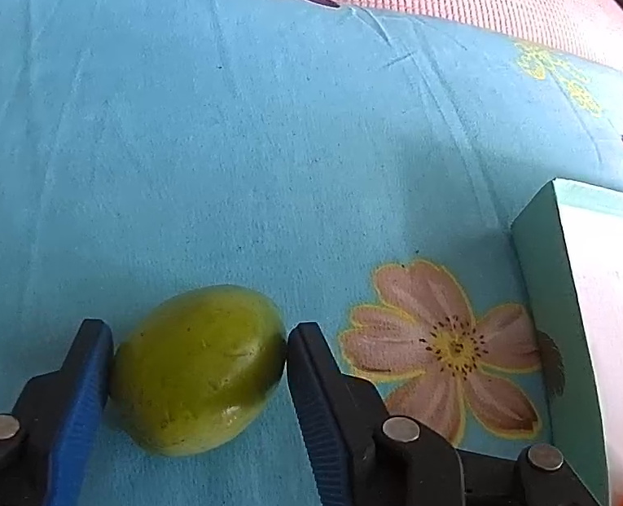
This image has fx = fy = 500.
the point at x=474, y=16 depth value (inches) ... 14
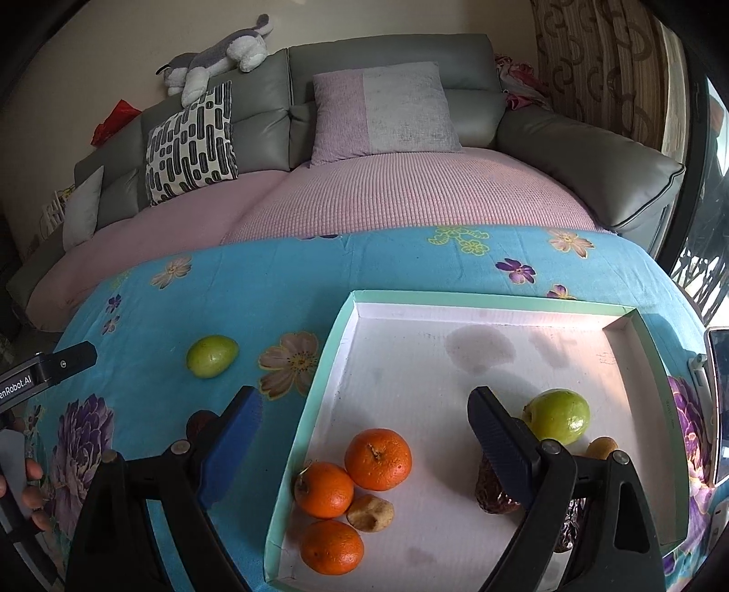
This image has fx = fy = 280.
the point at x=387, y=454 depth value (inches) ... 5
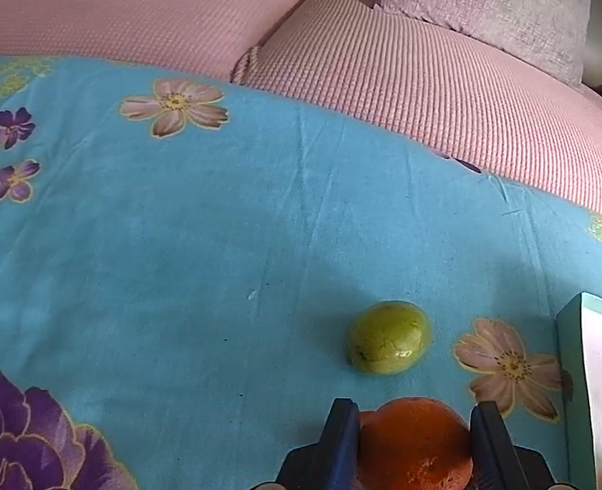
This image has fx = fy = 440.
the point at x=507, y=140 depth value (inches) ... 18
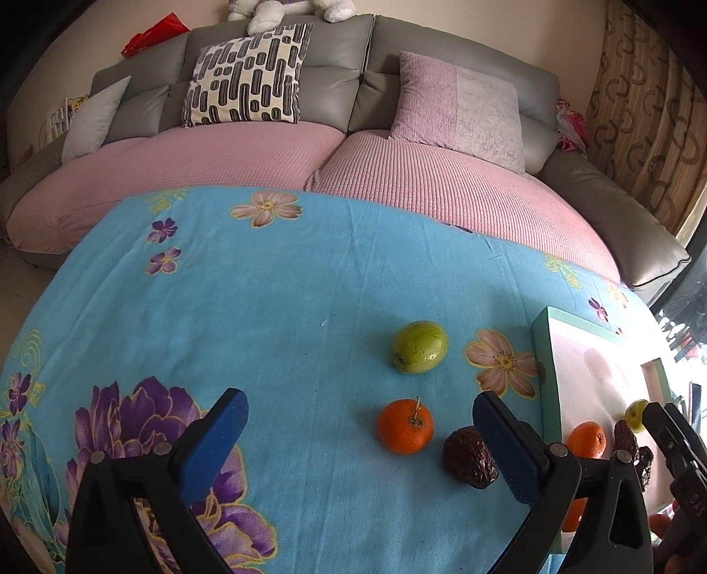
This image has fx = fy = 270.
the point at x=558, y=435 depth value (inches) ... 6
